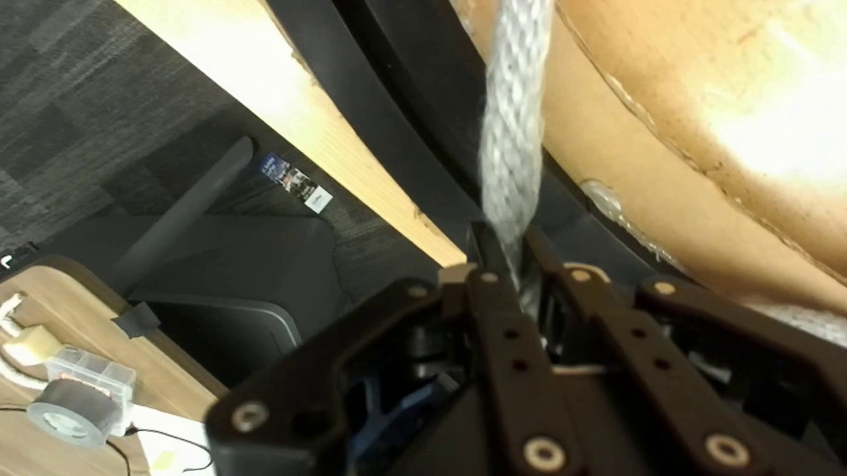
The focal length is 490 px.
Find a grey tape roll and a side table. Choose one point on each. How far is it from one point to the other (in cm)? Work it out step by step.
Grey tape roll: pixel (80, 395), depth ≈ 73.2 cm
Side table: pixel (76, 310), depth ≈ 70.1 cm
Offset across the image ≈ 13.4 cm
Depth offset = 73.2 - 70.1 = 3.1 cm
Straight-line distance = sqrt(offset across the image^2 + depth offset^2) = sqrt(13.4^2 + 3.1^2) = 13.8 cm
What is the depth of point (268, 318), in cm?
101.9
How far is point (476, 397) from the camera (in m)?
0.088
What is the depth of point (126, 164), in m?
1.351
